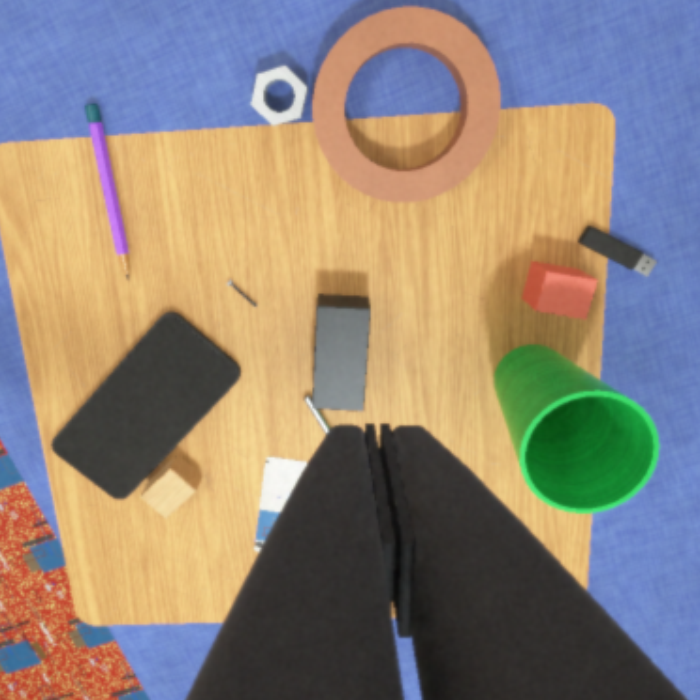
(1) From the pencil at (108,185), how far is the box at (341,352)? (Unit: m)
Solution: 0.194 m.
(2) Determine whether the pencil at (108,185) is located at a distance greater than 0.6 m from the camera.
Solution: No.
(3) what depth is the surface at (597,64) at
(Unit: m)
Solution: 0.391 m.
(4) How far does the block at (559,290) sit from the USB stick at (616,251)? (Unit: m)
Solution: 0.055 m.
